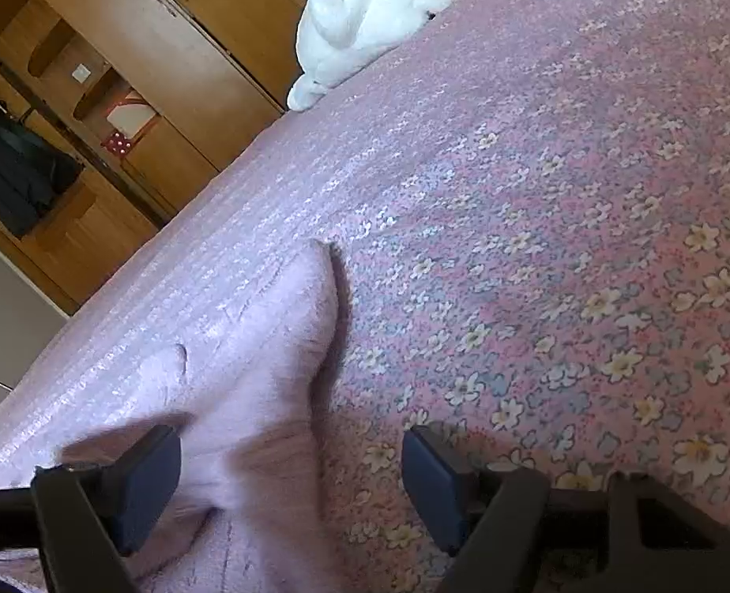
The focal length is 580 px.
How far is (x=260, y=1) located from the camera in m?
2.495

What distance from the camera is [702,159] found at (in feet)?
0.558

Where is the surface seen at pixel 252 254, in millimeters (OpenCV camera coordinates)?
(-93, -35, 484)

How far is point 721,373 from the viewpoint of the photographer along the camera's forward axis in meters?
0.114

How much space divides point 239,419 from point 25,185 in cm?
333.9

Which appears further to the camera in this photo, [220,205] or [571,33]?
[220,205]

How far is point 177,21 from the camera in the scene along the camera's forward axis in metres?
2.451

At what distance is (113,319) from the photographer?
0.833 m

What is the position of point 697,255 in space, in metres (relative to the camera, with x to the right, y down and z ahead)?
(0.092, -0.011, 0.144)

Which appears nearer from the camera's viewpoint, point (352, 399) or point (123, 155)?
point (352, 399)

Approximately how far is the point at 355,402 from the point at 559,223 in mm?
100

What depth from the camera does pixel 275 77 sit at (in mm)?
2641

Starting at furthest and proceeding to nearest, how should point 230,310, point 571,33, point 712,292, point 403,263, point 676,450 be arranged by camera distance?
point 230,310 > point 571,33 > point 403,263 > point 712,292 > point 676,450

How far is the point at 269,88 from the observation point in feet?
8.702

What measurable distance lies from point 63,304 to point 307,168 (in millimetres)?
3437

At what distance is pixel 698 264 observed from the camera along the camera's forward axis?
14.1 centimetres

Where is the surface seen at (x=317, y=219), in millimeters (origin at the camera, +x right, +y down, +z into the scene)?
(-34, -55, 423)

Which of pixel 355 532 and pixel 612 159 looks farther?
pixel 612 159

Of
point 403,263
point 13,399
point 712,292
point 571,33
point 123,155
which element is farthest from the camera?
point 123,155

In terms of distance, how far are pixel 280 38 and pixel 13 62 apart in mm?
1646

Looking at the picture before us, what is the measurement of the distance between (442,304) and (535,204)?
0.056 metres

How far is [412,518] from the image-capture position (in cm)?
14.9

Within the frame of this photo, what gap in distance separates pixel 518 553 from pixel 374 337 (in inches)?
6.92
